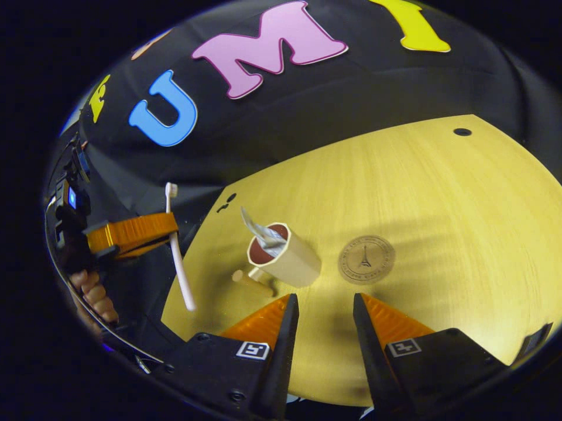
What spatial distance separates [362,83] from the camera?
1.248 ft

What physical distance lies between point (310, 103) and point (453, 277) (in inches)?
23.24

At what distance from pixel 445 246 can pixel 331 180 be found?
0.33 meters

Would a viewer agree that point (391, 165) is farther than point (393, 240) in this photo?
Yes

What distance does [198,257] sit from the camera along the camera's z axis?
635 mm

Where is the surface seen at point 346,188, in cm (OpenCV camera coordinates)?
(15.1, -5.9, 41.0)

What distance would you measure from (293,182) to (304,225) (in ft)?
0.66

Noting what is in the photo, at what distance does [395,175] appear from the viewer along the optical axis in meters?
0.35

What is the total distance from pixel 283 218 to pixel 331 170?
20.1 cm

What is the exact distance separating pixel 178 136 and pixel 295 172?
1.618ft

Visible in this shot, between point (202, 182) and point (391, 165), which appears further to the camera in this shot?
point (202, 182)

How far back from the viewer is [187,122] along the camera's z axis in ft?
1.79

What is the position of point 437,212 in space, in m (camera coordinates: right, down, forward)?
(0.260, 0.002, 0.236)

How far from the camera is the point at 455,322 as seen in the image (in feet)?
0.36

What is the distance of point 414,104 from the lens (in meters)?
0.39

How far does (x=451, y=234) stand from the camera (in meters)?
0.20

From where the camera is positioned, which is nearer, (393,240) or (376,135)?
(393,240)

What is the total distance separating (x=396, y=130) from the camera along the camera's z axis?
1.524 feet

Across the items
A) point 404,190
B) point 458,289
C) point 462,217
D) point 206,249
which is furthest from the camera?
point 206,249

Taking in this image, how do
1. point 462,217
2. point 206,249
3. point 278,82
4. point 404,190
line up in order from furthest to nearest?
point 206,249 → point 278,82 → point 404,190 → point 462,217

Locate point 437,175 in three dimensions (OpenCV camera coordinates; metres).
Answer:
(0.314, -0.088, 0.280)

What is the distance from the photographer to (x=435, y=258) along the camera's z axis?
191 millimetres

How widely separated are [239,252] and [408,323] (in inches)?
18.44
